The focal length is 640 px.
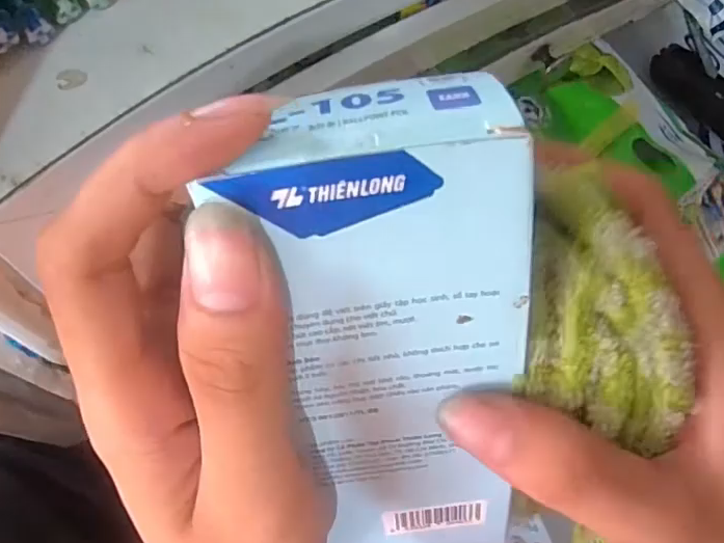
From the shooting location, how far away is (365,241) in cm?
12.5

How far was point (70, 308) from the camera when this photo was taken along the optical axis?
0.117 meters

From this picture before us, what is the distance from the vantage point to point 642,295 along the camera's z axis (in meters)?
0.136

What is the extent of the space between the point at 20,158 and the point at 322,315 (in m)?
0.103

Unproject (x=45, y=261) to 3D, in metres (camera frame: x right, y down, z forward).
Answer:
(-0.060, -0.004, 0.113)

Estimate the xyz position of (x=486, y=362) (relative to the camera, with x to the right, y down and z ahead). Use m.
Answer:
(0.029, 0.020, 0.145)

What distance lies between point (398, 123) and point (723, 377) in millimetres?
105

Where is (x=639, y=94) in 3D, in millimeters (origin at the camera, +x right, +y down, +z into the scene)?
(183, -125, 389)

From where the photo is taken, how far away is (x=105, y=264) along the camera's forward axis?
114 mm

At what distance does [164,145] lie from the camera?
0.108 meters

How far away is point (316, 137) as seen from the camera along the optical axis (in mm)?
116

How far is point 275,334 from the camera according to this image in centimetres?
12.4

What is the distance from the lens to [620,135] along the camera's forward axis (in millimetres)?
365

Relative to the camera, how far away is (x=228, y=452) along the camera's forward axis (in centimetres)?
12.9
